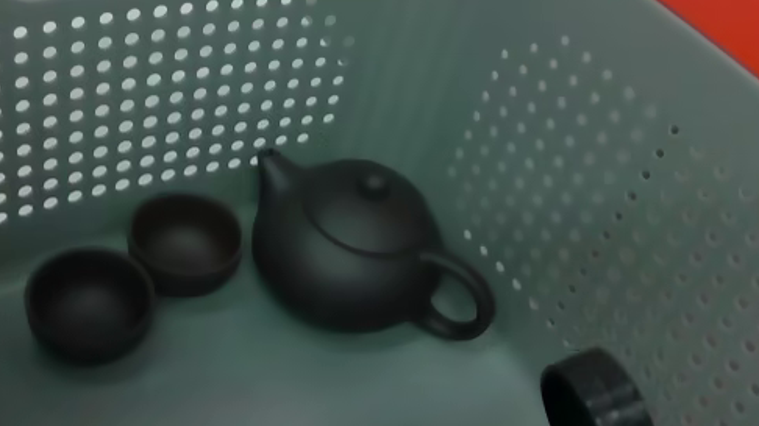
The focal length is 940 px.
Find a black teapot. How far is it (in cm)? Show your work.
Location: (347, 245)
Edges: (368, 329), (382, 166)
Size in pixels = sqrt((382 - 368)**2 + (329 - 166)**2) = 164 px
Actual size ~ 6.9 cm
Depth = focal length * actual size / size in pixels = 940 * 6.9 / 164 = 39.5 cm
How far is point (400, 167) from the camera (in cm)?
43.9
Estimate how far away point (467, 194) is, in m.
0.414
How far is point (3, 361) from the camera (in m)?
0.365
